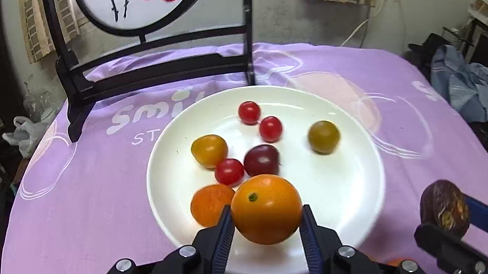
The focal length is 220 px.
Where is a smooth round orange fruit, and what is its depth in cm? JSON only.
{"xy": [266, 206], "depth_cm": 10.4}
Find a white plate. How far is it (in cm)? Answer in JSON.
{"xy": [342, 184], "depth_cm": 22.8}
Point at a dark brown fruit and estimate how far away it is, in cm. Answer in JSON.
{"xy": [443, 206], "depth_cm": 9.0}
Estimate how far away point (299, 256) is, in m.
0.177
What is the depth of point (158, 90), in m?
0.344
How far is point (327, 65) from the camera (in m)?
0.387
